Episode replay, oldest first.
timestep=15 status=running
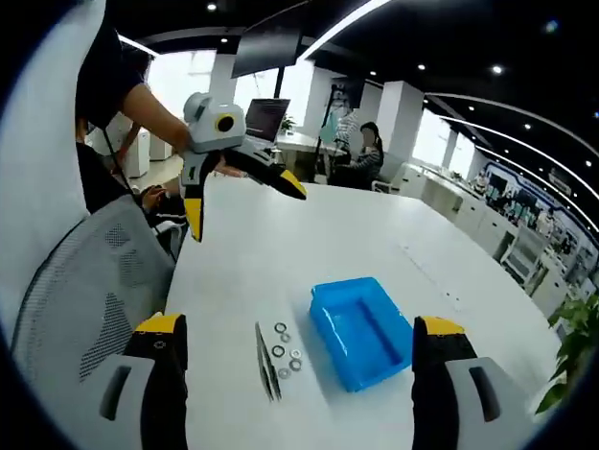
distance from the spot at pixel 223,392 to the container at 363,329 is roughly 23.0 cm
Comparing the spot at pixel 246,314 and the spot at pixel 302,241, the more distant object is the spot at pixel 302,241.
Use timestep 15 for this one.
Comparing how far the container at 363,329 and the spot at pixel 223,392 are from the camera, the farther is the container at 363,329.
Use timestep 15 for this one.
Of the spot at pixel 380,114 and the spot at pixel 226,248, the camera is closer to the spot at pixel 226,248.
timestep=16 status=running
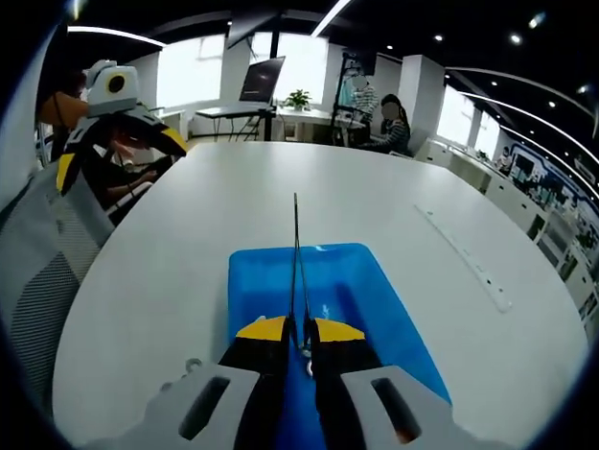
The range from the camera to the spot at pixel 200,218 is 27.6 cm.
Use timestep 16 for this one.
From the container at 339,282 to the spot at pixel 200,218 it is 21.5 cm.
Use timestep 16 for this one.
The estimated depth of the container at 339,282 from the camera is 19.6 cm.
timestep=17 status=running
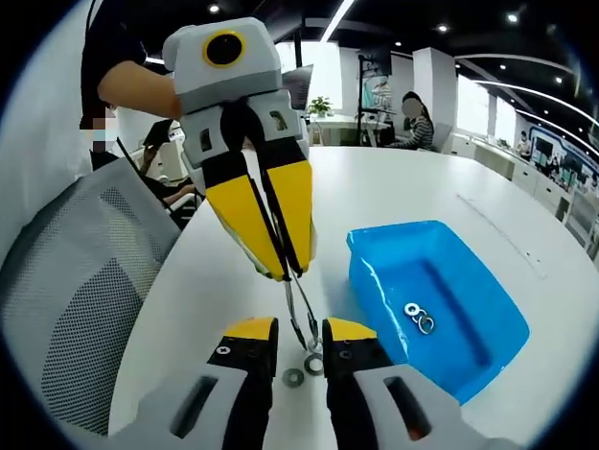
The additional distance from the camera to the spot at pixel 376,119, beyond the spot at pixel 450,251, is 178.5 cm.
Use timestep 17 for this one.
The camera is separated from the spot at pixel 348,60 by 319.5 cm.
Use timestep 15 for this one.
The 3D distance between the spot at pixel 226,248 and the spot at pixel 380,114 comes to 479.5 cm.
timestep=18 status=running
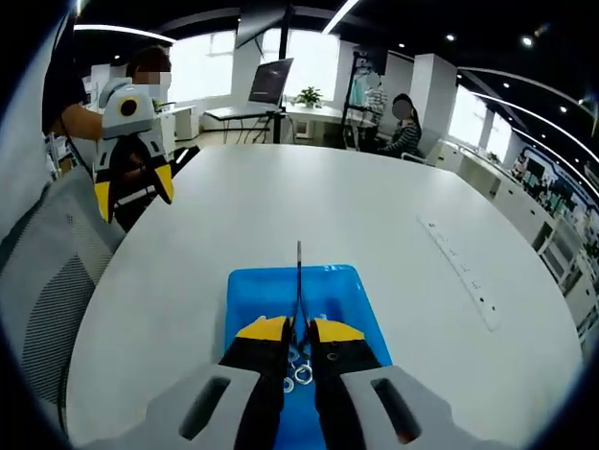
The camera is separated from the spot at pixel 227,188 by 40.8 cm.
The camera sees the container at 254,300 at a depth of 19.3 cm.
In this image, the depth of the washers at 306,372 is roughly 14.7 cm.
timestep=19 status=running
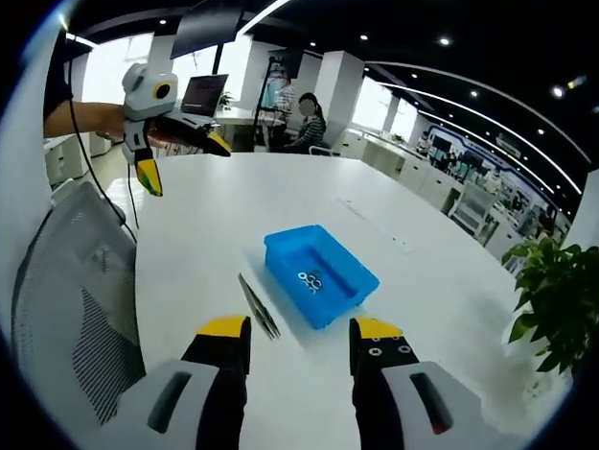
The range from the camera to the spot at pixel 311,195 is 61.9 cm.
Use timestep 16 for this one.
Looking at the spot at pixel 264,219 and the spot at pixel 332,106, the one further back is the spot at pixel 332,106.
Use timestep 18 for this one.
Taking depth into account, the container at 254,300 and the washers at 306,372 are 8.9 cm apart.
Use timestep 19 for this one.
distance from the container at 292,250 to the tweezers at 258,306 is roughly 13.5 cm
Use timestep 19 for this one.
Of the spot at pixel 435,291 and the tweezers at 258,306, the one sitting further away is the spot at pixel 435,291.
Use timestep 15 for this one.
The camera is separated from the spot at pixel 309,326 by 28.0 cm.
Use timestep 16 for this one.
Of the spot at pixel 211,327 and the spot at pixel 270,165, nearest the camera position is the spot at pixel 211,327.
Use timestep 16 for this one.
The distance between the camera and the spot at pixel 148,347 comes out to 11.4 cm.
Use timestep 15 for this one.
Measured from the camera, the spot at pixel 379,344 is 25.9 cm away.
